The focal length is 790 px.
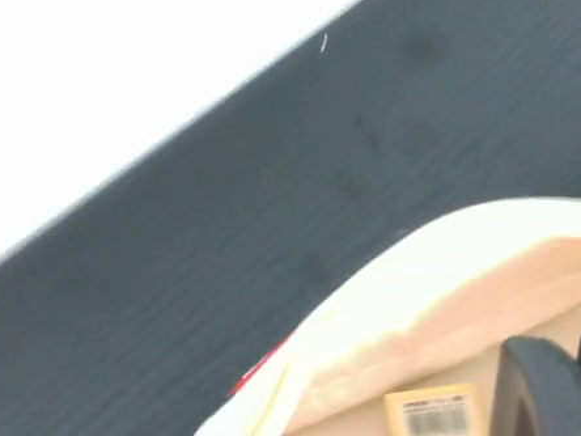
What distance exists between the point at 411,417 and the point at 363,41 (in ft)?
0.556

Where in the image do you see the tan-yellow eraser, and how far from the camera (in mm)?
(436, 418), 272 mm

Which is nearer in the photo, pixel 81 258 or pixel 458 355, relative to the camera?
pixel 458 355

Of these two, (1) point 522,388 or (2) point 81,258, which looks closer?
(1) point 522,388

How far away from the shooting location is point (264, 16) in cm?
36.1

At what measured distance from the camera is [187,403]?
31.4 centimetres

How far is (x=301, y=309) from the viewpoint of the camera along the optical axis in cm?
32.2

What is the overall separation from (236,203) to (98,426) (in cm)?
10.6

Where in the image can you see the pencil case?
(414, 276)

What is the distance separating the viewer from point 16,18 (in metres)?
0.280

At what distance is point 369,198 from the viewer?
0.335 metres

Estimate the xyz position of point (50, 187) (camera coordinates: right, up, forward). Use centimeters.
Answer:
(-10.9, 1.4, 35.4)

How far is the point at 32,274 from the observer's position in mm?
337

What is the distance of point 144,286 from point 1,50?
0.362ft

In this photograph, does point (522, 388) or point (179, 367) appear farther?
point (179, 367)

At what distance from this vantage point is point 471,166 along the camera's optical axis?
33.4 centimetres

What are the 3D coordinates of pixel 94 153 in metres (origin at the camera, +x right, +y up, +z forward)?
(-0.090, 0.029, 0.358)

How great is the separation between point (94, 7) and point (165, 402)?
15.7cm

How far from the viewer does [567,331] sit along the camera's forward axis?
0.290m
